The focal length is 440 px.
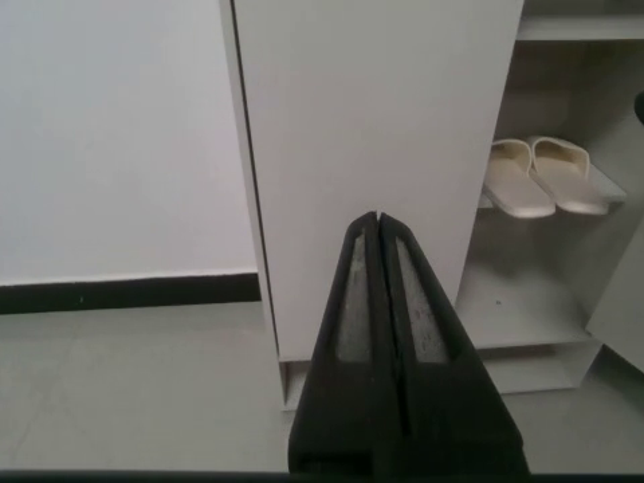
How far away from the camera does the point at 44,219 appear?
2.494 feet

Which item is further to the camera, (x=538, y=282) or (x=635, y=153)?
(x=538, y=282)

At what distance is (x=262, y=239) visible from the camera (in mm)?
468

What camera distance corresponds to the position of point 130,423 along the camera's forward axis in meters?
0.699

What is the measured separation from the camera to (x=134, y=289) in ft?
2.747

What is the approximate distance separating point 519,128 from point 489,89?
0.359 m

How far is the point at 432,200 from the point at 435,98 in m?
0.109

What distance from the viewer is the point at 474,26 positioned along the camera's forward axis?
363 millimetres

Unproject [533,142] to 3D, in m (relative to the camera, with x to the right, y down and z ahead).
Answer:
(0.284, -0.132, 0.580)

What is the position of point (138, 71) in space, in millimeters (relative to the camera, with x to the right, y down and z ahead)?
(-255, -237, 630)

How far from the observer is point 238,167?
719 millimetres

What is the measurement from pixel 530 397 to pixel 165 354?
627 mm

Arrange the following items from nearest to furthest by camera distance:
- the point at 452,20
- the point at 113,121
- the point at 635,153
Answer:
the point at 452,20
the point at 635,153
the point at 113,121

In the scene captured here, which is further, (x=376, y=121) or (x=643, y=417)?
(x=643, y=417)

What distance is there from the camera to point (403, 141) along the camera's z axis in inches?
16.48

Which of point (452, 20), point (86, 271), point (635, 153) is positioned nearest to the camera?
point (452, 20)

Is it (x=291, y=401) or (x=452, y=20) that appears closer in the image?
(x=452, y=20)

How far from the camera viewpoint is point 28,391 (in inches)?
29.63

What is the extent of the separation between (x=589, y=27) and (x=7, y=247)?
92.2cm

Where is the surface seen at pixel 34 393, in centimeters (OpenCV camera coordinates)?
(-47.5, 25.3, 74.8)

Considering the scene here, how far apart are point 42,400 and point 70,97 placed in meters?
0.484

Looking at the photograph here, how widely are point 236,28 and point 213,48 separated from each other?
0.964 feet

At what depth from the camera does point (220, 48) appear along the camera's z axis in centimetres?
61.5
